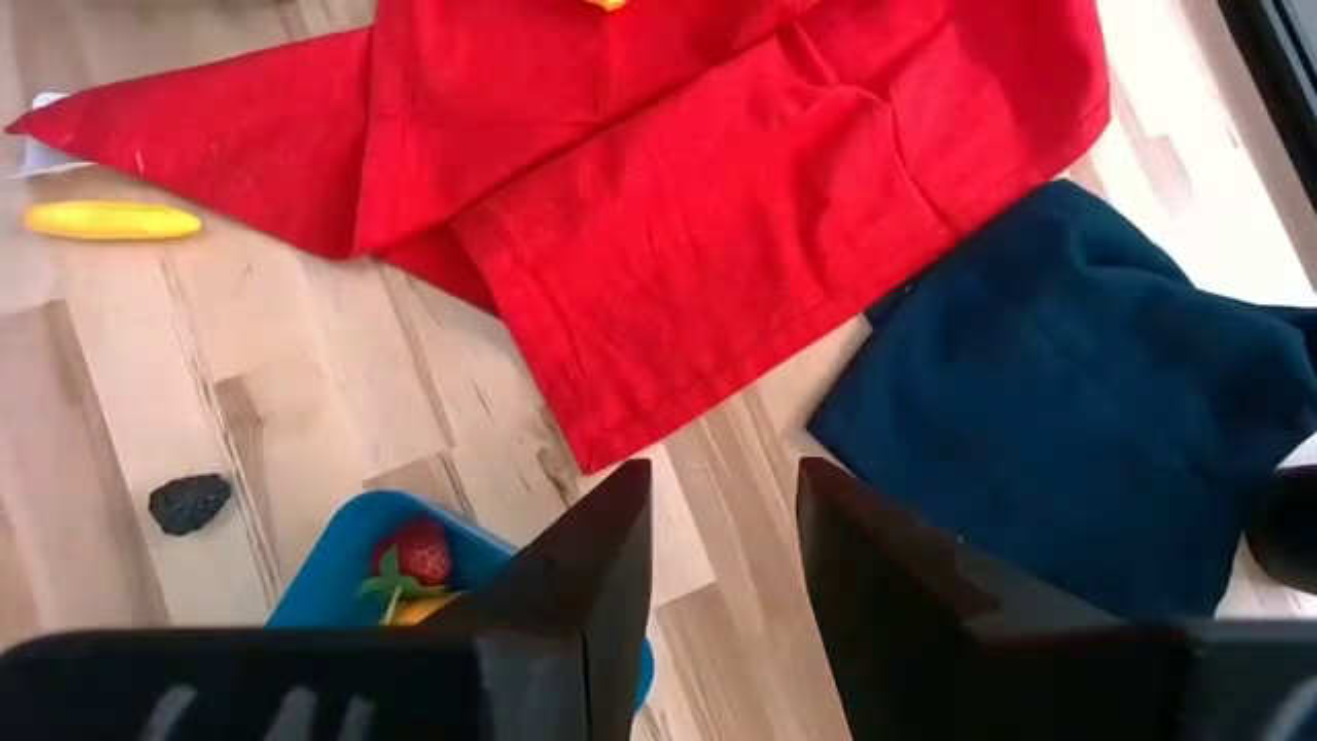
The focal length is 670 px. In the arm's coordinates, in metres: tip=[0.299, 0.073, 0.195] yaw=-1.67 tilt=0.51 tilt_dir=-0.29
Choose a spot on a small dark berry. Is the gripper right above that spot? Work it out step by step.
Small dark berry: pixel (186, 505)
Where the gripper would land: (649, 475)
Offset right in the image ≈ -0.188 m
Offset up in the image ≈ -0.013 m
Image right, in the arm's axes = (cos(yaw), sin(yaw)) = (cos(-1.67), sin(-1.67)) = (-0.099, -0.995)
Image up, in the arm's axes = (-sin(yaw), cos(yaw)) = (0.995, -0.099)
Move = offset right * image right + offset up * image up = -0.188 * (-0.099, -0.995) + (-0.013) * (0.995, -0.099) = (0.006, 0.188) m
New position = tip + move = (0.299, 0.073) + (0.006, 0.188) = (0.305, 0.261) m
Length of the move = sqrt(0.006^2 + 0.188^2) = 0.188 m
Lined up (within 0.02 m)? 0.188 >= 0.02, so no
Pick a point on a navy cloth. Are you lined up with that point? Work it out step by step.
Navy cloth: pixel (1073, 400)
Where the gripper would land: (649, 475)
Offset right in the image ≈ 0.219 m
Offset up in the image ≈ 0.038 m
Image right, in the arm's axes = (cos(yaw), sin(yaw)) = (cos(-1.67), sin(-1.67)) = (-0.099, -0.995)
Image up, in the arm's axes = (-sin(yaw), cos(yaw)) = (0.995, -0.099)
Move = offset right * image right + offset up * image up = 0.219 * (-0.099, -0.995) + 0.038 * (0.995, -0.099) = (0.016, -0.222) m
New position = tip + move = (0.299, 0.073) + (0.016, -0.222) = (0.315, -0.149) m
Length of the move = sqrt(0.016^2 + (-0.222)^2) = 0.223 m
Lined up (within 0.02 m)? 0.223 >= 0.02, so no
